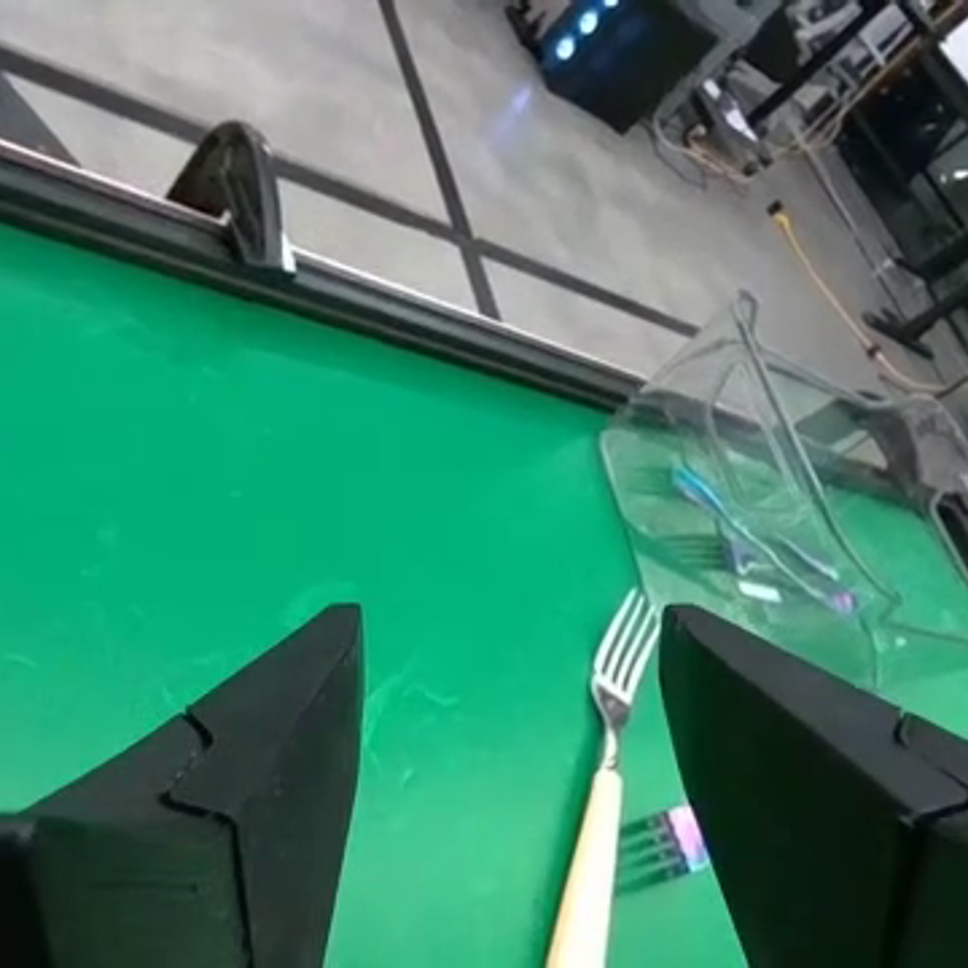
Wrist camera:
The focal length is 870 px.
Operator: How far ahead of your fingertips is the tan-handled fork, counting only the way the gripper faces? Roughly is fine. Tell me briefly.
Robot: 257 mm along the approach axis.
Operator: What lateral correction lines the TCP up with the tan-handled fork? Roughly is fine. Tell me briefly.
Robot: From here, 79 mm to the right.
